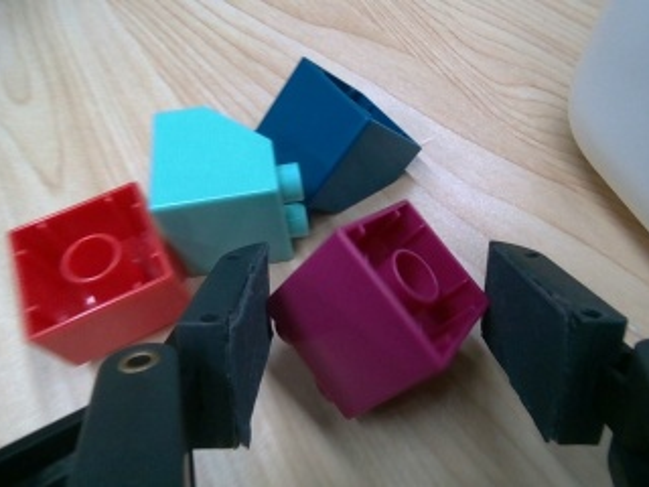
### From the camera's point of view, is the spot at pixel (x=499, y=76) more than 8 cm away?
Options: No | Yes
Yes

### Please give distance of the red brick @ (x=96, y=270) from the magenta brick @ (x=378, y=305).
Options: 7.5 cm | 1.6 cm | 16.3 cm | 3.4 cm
7.5 cm

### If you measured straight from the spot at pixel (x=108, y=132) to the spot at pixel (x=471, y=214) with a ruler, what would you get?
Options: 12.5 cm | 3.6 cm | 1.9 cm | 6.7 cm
12.5 cm

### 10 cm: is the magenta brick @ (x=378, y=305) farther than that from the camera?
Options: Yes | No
No

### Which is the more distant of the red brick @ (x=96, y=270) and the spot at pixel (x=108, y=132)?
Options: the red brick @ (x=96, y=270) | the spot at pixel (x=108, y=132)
the spot at pixel (x=108, y=132)

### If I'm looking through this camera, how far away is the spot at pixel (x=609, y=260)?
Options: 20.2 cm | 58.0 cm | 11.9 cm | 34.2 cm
11.9 cm

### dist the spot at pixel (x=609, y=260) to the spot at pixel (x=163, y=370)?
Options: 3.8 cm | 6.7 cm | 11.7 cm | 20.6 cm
11.7 cm

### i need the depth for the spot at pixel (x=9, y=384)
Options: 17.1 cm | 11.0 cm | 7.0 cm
11.0 cm

